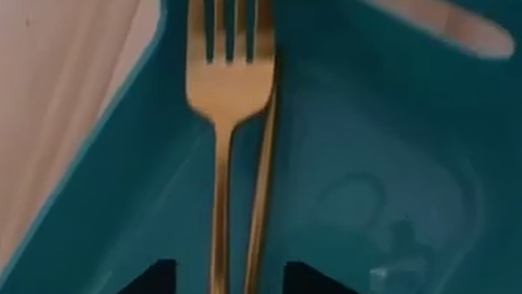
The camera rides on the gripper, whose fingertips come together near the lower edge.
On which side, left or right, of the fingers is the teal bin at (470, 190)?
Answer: Right
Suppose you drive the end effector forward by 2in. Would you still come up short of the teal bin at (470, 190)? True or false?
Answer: True
